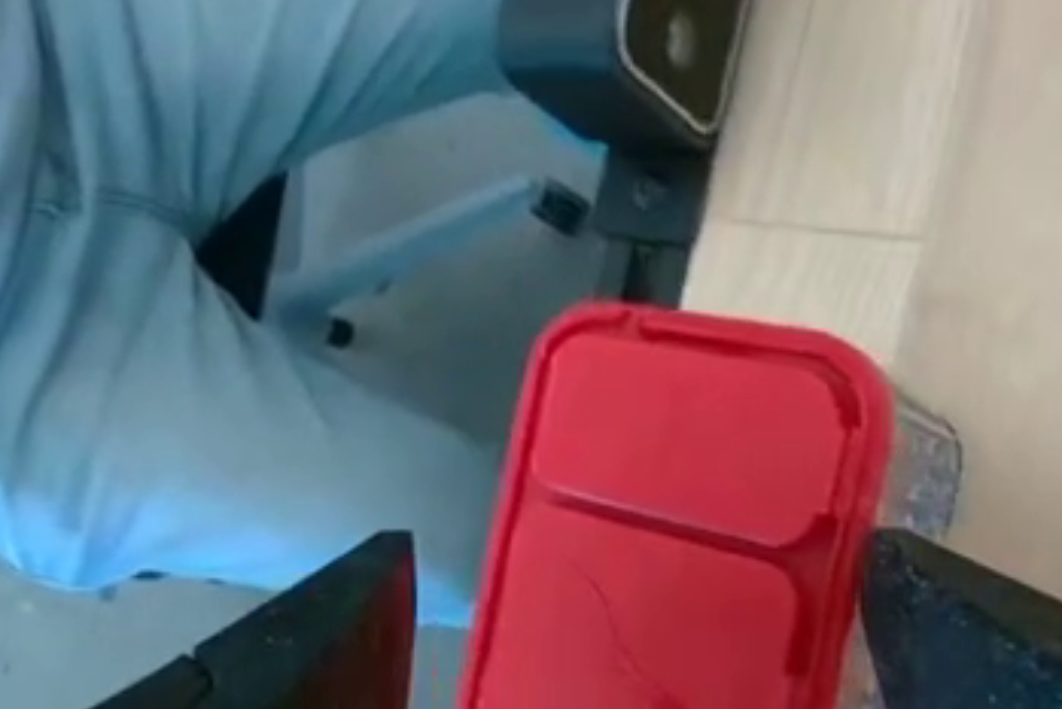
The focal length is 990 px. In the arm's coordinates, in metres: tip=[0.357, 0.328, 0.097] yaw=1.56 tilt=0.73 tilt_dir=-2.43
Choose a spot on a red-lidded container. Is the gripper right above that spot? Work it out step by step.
Red-lidded container: pixel (677, 579)
Where the gripper would land: (662, 567)
Gap right in the picture ~ 0.002 m
Gap up in the picture ~ -0.002 m
Picture right, in the arm's axes = (cos(yaw), sin(yaw)) = (cos(1.56), sin(1.56)) = (0.011, 1.000)
Picture up, in the arm's axes = (-sin(yaw), cos(yaw)) = (-1.000, 0.011)
Move = gap right * picture right + gap up * picture up = 0.002 * (0.011, 1.000) + (-0.002) * (-1.000, 0.011) = (0.002, 0.002) m
Target = tip + move = (0.357, 0.328) + (0.002, 0.002) = (0.359, 0.330) m
Distance to move = sqrt(0.002**2 + 0.002**2) = 0.003 m
Lined up (within 0.02 m)? 0.003 < 0.02, so yes
